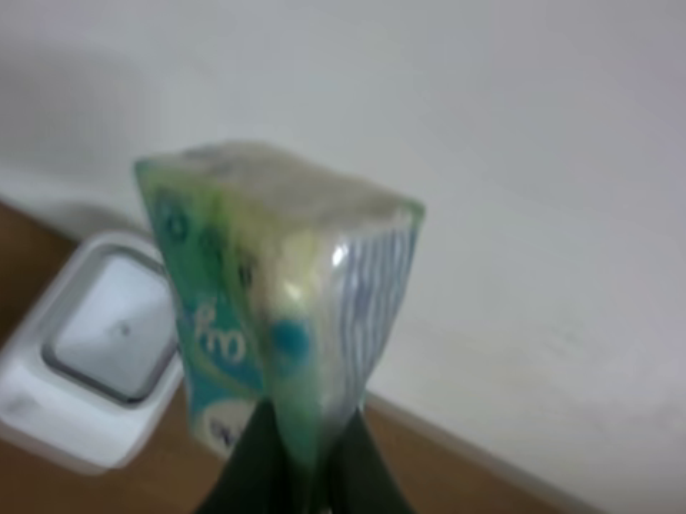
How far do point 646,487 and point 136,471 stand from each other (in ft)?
1.633

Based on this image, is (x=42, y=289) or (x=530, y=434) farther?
(x=530, y=434)

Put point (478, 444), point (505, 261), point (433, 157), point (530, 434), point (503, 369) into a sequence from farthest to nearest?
point (478, 444)
point (530, 434)
point (503, 369)
point (505, 261)
point (433, 157)

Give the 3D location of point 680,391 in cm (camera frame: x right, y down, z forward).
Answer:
(25.0, 10.0, 36.4)

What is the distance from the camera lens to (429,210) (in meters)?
0.274

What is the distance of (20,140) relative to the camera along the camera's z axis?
0.931 ft

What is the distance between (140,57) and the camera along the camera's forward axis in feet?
0.755

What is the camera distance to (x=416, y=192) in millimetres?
266

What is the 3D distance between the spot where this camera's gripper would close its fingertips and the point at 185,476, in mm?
288

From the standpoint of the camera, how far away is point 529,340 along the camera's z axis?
1.145 ft

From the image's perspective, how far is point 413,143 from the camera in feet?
0.800

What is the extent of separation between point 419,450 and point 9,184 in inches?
17.14

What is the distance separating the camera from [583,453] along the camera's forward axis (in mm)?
467

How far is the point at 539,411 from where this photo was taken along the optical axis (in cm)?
42.4

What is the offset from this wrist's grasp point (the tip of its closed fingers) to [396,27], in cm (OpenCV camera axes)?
(3.1, -13.4, 10.8)

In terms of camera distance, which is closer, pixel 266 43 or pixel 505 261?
pixel 266 43

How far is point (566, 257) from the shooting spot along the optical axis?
0.285 m

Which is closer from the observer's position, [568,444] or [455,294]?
[455,294]

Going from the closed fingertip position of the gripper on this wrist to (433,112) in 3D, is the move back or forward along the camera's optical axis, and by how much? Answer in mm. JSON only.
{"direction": "forward", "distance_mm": 135}

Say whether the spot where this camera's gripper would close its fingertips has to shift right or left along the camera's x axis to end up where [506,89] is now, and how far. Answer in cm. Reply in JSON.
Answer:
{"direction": "right", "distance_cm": 8.2}

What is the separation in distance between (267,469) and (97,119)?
263mm

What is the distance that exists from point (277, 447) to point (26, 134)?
301 mm

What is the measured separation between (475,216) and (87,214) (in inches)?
10.59

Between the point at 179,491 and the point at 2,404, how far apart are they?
136 mm

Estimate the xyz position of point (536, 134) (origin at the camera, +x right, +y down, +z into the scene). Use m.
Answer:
(0.093, -0.059, 0.230)

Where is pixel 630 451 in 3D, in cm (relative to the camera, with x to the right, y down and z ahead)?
(26.4, 18.0, 44.7)

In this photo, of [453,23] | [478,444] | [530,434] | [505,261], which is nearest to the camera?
[453,23]
